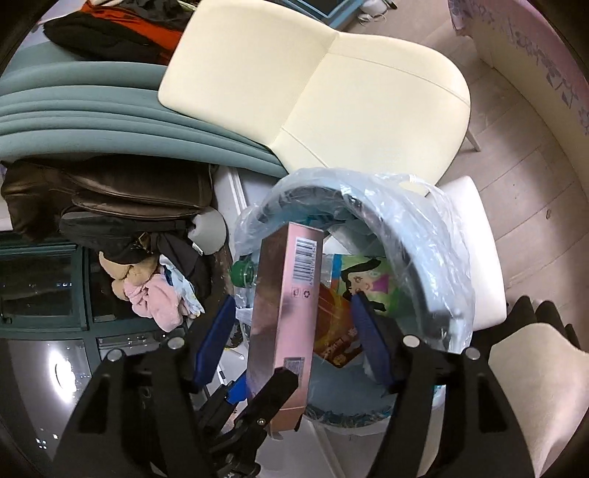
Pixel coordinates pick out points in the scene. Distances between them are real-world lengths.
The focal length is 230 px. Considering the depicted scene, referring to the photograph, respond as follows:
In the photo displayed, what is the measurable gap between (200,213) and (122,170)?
240 mm

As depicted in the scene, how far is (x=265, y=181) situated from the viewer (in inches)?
26.00

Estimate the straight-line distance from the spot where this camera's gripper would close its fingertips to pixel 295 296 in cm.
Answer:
3.3

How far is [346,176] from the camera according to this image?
157mm

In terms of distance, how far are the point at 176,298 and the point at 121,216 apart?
31.8 centimetres

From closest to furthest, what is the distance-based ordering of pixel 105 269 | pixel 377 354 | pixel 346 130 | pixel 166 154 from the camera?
pixel 377 354, pixel 166 154, pixel 346 130, pixel 105 269

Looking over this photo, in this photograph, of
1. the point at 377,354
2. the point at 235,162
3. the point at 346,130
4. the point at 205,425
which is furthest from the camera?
the point at 235,162

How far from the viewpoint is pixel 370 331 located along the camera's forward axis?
90 mm

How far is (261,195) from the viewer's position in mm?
624

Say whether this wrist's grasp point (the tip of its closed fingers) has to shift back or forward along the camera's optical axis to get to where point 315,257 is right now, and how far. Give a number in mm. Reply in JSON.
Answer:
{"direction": "forward", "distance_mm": 46}

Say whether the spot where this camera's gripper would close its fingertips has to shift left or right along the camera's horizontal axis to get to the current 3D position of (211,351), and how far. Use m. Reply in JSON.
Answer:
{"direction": "left", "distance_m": 0.034}

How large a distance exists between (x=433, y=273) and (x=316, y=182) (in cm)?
11.4

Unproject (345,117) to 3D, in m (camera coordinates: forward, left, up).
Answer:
(0.451, -0.123, 0.289)

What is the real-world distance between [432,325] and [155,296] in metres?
0.71

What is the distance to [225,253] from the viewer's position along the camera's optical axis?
527 mm

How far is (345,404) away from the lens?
7.27 inches

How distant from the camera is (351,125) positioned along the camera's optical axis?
442mm

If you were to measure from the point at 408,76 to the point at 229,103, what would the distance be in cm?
43.5

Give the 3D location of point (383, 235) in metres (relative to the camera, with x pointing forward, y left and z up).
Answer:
(0.139, -0.060, 0.005)

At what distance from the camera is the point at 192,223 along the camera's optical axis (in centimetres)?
48.7

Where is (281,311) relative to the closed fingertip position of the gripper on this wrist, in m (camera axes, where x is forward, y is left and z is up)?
(0.027, 0.009, -0.012)

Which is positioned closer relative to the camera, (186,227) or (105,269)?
(186,227)

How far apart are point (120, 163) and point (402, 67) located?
0.69 metres

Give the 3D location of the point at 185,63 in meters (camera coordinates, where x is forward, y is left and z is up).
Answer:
(0.386, 0.267, 0.453)

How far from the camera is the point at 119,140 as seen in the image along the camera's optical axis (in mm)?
311

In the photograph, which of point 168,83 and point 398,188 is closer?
point 398,188

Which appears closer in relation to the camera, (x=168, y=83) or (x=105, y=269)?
(x=168, y=83)
